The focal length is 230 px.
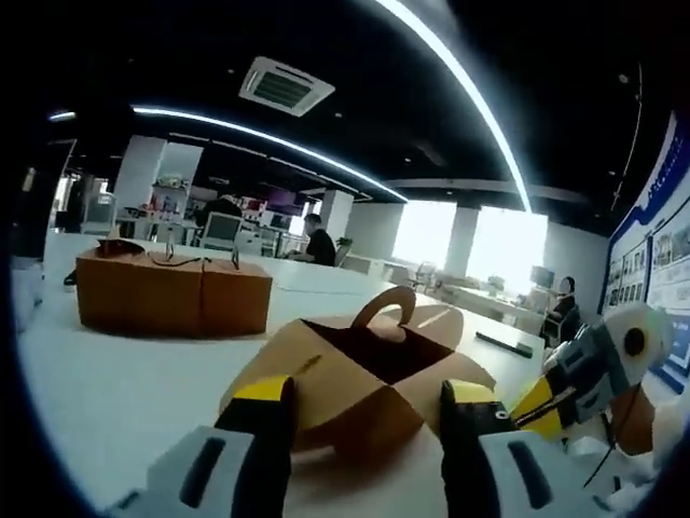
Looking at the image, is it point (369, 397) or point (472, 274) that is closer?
point (369, 397)

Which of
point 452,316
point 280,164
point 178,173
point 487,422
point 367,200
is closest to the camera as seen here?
point 487,422

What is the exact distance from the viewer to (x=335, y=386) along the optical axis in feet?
0.374

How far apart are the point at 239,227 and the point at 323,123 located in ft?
6.702

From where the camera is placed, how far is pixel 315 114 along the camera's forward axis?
2671mm

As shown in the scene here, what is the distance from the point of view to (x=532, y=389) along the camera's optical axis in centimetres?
11.9

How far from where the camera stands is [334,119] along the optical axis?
274.7 centimetres

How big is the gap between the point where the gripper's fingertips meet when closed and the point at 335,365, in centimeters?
1.3

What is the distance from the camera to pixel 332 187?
5.614 meters

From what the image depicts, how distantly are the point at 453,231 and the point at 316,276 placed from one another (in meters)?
4.443

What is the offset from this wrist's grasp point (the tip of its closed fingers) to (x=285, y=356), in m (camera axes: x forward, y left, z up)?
(0.020, 0.050, -0.004)

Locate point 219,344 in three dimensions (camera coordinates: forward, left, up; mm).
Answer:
(231, 174, -82)

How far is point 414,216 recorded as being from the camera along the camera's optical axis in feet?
16.869

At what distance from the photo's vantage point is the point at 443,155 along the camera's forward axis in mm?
3232

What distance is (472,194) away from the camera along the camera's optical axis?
4269mm

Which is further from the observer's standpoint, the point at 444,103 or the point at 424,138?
the point at 424,138

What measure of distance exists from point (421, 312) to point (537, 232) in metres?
4.720

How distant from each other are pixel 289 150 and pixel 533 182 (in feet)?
15.599

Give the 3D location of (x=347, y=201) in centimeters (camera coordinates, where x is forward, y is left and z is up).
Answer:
(584.9, 37.0, 203.8)

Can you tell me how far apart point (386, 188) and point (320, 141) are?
1.933 meters

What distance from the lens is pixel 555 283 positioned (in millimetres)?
3098

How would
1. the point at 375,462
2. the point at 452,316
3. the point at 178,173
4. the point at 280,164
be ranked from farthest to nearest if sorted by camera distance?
the point at 280,164
the point at 178,173
the point at 452,316
the point at 375,462

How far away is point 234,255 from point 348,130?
3.563 meters

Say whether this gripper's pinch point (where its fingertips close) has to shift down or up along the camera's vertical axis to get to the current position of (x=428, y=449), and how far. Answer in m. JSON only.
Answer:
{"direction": "down", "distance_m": 0.098}

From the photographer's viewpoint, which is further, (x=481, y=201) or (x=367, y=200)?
(x=367, y=200)

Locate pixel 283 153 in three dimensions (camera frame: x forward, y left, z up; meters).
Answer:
(4.322, 1.750, 2.758)

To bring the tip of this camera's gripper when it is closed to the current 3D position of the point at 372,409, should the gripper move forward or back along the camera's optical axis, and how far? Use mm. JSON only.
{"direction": "back", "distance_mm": 18}
